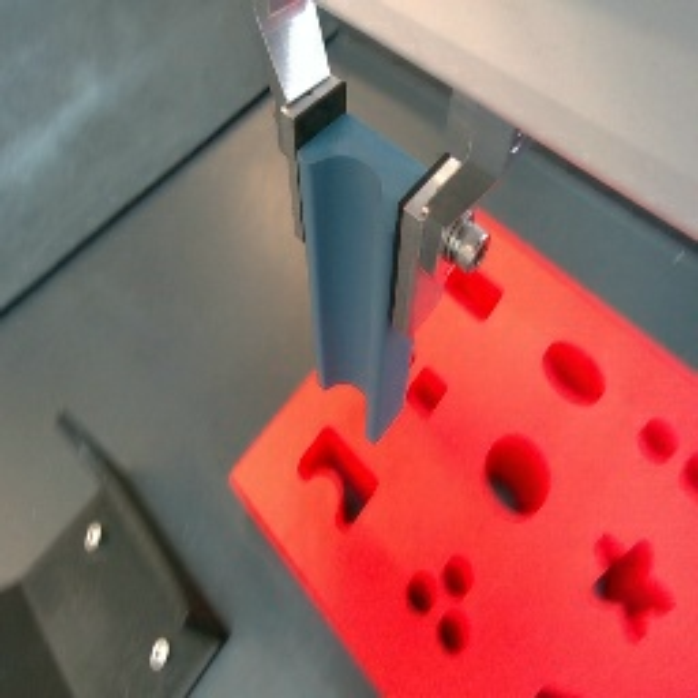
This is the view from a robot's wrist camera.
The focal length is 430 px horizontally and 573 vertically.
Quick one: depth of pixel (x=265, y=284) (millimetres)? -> Pixel (x=265, y=284) sits about 361 mm away.
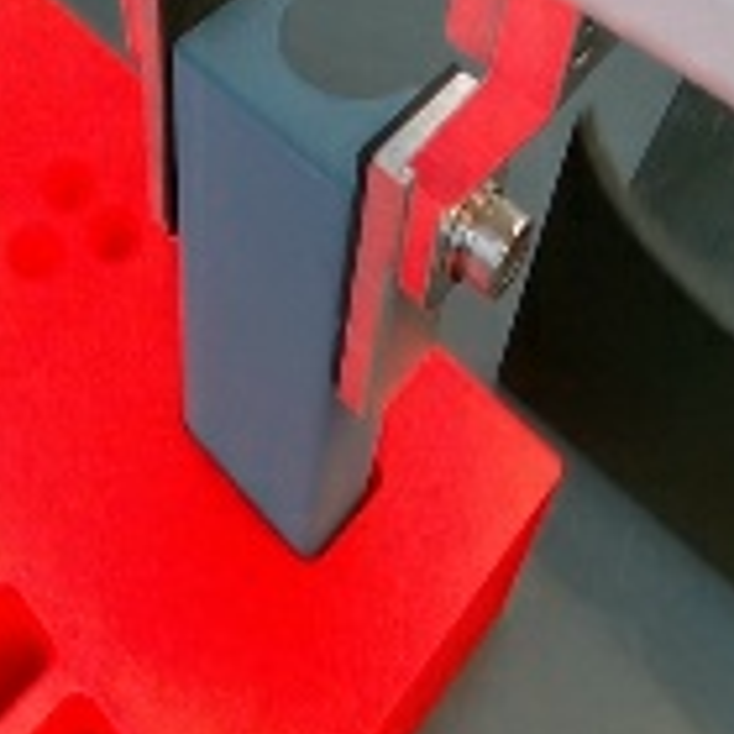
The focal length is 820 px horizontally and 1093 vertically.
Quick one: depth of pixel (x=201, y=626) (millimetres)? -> Pixel (x=201, y=626) sits about 155 mm away.
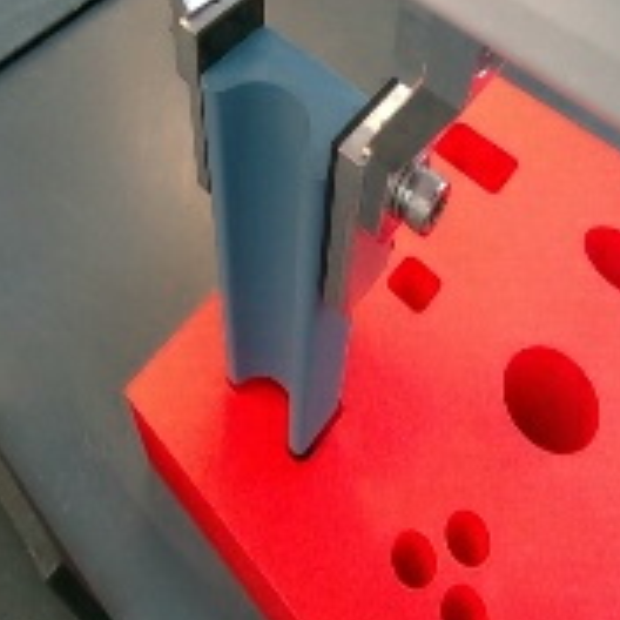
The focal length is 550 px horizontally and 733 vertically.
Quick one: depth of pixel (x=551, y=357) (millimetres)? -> Pixel (x=551, y=357) sits about 228 mm away.
